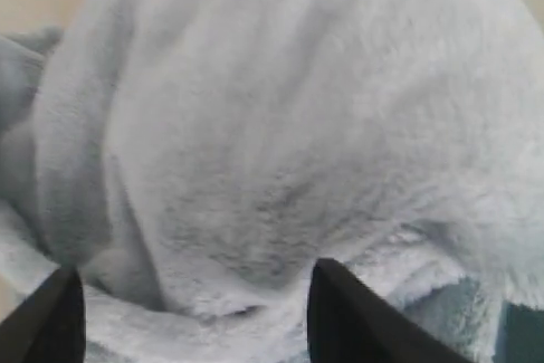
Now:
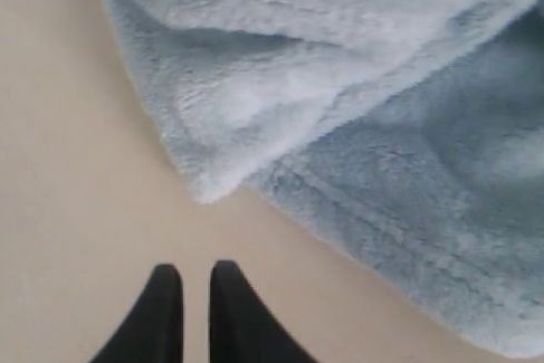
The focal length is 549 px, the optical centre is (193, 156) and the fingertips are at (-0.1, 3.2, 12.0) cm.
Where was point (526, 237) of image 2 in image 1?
out of view
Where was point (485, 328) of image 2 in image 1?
out of view
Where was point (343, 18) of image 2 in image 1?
[138, 356]
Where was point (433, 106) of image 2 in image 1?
out of view
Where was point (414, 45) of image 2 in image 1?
out of view
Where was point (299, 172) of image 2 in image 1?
out of view
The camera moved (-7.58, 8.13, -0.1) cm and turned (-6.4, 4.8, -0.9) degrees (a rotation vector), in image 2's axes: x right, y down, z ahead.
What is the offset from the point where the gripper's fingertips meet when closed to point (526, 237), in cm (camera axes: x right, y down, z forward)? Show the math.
In image 1: out of view, so can't triangulate
Depth by eye ≈ 17.9 cm
Right of the camera ≈ 10.7 cm
Down from the camera ≈ 2.6 cm
Offset = (right, down, depth) - fingertips = (10.7, 2.6, 17.9) - (-0.1, 3.2, 12.0) = (10.8, -0.6, 5.9) cm
Would closing now pinch that exact spot? no
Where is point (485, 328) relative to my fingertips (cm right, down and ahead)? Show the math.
In image 1: out of view, so can't triangulate
Depth by eye ≈ 17.9 cm
Right of the camera ≈ 9.4 cm
Down from the camera ≈ 5.5 cm
Offset = (right, down, depth) - fingertips = (9.4, 5.5, 17.9) - (-0.1, 3.2, 12.0) = (9.5, 2.3, 5.9) cm
Would closing now pinch that exact spot? no
